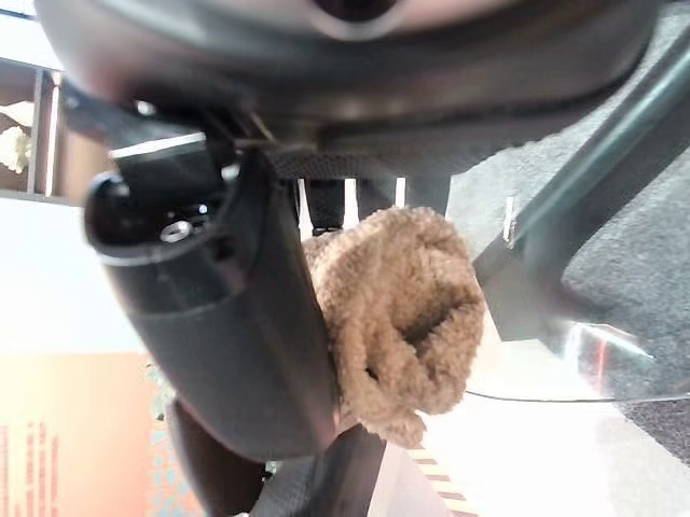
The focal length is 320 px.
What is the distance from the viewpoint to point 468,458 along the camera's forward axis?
0.876 m

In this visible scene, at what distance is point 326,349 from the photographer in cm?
8.0

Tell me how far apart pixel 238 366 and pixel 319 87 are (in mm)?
50

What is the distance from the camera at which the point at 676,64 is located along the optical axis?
0.820 ft

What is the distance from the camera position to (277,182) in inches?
2.49

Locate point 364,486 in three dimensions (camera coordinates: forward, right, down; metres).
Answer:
(0.139, 0.009, 0.094)

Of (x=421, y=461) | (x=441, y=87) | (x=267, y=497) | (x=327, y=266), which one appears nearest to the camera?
(x=441, y=87)

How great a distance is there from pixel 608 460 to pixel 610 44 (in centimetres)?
79.1

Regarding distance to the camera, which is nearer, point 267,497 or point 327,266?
point 327,266

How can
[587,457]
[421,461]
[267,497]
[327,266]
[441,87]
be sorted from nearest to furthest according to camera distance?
[441,87] → [327,266] → [267,497] → [587,457] → [421,461]

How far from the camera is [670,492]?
49.7cm

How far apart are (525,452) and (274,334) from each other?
0.889 meters

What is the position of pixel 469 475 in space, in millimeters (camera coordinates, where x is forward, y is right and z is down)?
(869, 334, 556)

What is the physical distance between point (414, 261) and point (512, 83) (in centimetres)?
4.9

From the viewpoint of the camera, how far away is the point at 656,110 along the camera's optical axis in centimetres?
27.1

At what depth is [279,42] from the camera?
44 mm

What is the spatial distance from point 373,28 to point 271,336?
1.97 inches

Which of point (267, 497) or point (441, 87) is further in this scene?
point (267, 497)

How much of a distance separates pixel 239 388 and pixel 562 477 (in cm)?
85.1

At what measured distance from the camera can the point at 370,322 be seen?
8.5 cm

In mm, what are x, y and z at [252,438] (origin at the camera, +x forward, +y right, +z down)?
(75, -21, 40)

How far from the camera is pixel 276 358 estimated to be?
0.208ft
